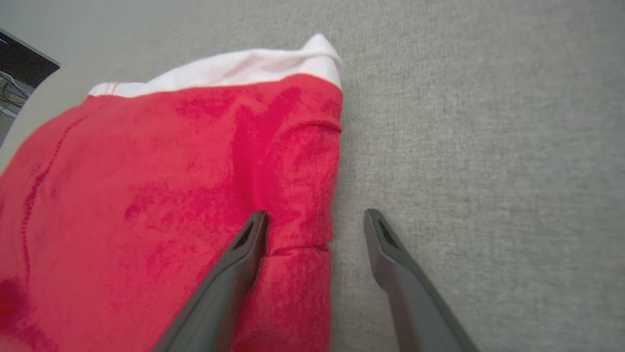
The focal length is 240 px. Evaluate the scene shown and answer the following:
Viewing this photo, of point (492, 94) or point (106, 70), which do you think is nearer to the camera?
point (492, 94)

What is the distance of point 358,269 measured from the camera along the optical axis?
0.312ft

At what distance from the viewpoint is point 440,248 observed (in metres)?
0.087

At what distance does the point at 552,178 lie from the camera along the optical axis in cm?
8.0

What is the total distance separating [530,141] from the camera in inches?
3.37

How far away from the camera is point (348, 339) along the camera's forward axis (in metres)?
0.090

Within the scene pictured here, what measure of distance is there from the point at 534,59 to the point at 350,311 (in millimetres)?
126

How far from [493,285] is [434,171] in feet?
0.145

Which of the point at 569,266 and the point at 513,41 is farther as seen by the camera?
the point at 513,41

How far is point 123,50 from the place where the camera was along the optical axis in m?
0.278

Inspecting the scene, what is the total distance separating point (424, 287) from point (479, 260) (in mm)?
31

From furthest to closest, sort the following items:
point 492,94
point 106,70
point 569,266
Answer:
1. point 106,70
2. point 492,94
3. point 569,266

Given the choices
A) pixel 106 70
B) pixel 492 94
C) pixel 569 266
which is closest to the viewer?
pixel 569 266

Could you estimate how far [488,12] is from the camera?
0.108 meters

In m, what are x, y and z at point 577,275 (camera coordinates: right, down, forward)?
(0.083, 0.025, 0.070)

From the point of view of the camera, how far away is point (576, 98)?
0.084m

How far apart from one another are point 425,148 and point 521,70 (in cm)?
5.0

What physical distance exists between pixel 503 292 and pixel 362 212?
54mm

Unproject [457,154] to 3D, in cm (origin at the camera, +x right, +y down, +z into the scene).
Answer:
(5.7, -1.6, 9.4)

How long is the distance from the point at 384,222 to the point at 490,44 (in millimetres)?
93

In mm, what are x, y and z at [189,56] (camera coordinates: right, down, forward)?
(-104, -117, 200)

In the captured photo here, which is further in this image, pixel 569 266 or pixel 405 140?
pixel 405 140

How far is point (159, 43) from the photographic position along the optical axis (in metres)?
0.239
